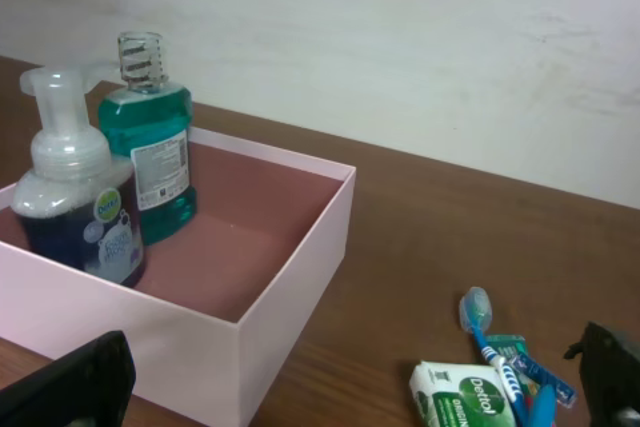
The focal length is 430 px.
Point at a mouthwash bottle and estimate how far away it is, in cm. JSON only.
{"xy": [147, 110], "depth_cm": 32.5}
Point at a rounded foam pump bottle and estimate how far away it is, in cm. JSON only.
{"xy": [75, 191], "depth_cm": 26.1}
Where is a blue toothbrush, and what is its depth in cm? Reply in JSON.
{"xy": [475, 308], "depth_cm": 32.9}
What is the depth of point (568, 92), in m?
0.526
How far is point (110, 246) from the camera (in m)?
0.294
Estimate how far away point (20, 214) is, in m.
0.251
